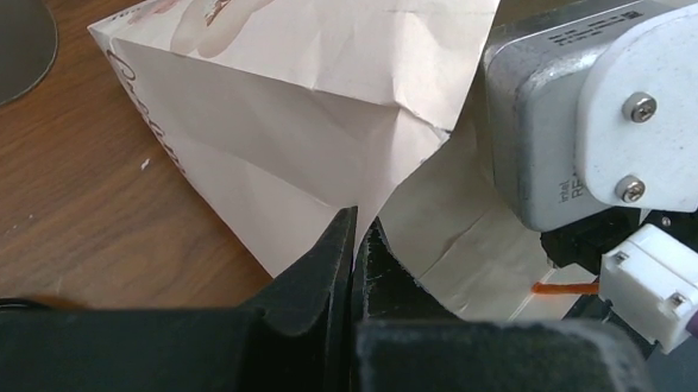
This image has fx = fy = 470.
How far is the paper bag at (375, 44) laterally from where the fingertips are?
right 0.6 centimeters
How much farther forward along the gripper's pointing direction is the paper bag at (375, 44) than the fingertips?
approximately 0.8 centimeters
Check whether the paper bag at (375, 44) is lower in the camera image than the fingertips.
no
